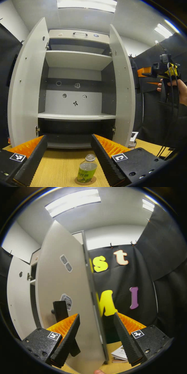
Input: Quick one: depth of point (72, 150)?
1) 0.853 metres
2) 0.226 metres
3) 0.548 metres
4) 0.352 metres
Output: 3
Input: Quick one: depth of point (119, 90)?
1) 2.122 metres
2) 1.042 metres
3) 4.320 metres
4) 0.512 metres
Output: 4
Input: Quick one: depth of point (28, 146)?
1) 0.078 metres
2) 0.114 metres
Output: 1
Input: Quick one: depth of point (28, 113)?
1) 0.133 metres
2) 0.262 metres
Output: 2
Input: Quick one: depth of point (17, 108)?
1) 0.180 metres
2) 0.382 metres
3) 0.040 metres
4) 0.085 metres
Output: 1
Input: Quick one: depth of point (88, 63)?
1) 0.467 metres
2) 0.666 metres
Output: 2
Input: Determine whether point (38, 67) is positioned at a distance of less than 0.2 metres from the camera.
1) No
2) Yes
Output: 1
